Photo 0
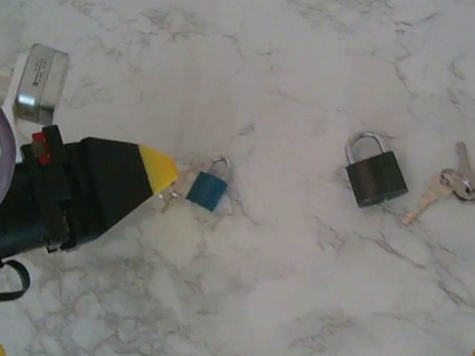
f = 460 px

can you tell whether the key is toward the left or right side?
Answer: Right.
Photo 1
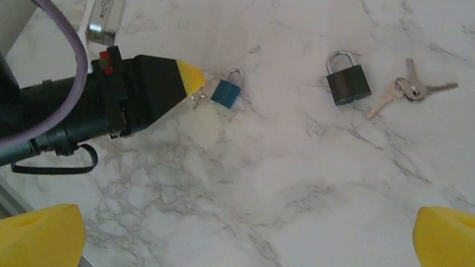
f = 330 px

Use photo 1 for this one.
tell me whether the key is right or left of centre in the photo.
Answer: Right.
